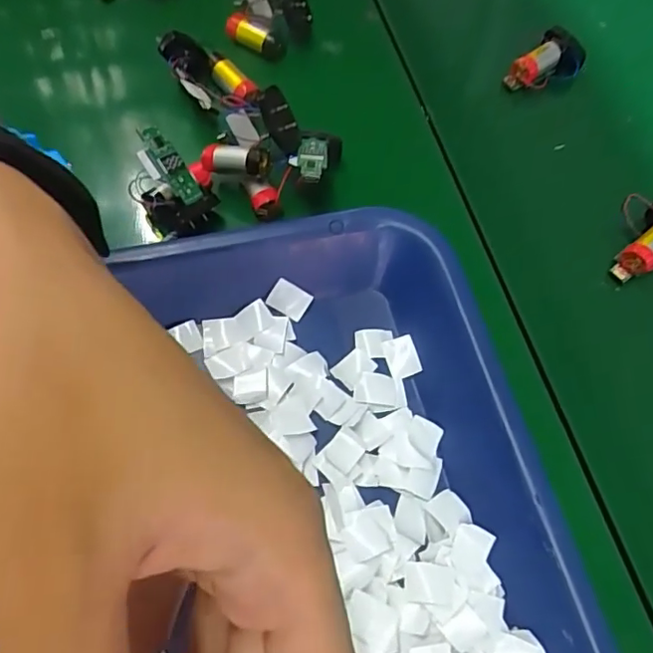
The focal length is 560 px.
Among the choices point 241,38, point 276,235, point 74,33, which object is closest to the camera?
point 276,235

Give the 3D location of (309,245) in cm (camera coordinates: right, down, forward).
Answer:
(-0.8, -3.9, 27.2)

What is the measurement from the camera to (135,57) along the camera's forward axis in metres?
0.43

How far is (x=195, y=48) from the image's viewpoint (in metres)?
0.33

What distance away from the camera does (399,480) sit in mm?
248

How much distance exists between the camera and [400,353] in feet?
0.90

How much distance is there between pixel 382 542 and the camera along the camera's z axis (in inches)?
9.19

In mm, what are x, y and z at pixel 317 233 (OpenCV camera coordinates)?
(-5, -45, 271)

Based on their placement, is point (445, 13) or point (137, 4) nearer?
point (137, 4)

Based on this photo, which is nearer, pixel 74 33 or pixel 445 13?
pixel 74 33

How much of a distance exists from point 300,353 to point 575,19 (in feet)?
1.39

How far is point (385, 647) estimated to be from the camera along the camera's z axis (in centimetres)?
21.1

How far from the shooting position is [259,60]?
0.37 m

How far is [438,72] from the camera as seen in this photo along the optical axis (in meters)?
0.54

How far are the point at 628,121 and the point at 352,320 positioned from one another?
236 millimetres

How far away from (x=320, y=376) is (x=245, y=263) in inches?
2.55

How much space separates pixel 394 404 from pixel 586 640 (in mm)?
116

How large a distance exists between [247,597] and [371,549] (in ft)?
0.44

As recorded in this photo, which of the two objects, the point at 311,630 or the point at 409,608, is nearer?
the point at 311,630

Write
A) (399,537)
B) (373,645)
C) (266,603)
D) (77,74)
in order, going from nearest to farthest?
(266,603) < (373,645) < (399,537) < (77,74)

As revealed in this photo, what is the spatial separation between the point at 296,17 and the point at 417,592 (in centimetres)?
33.6

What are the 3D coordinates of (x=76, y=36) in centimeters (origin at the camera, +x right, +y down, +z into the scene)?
(-18.5, -21.4, 41.4)

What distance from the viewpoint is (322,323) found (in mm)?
282
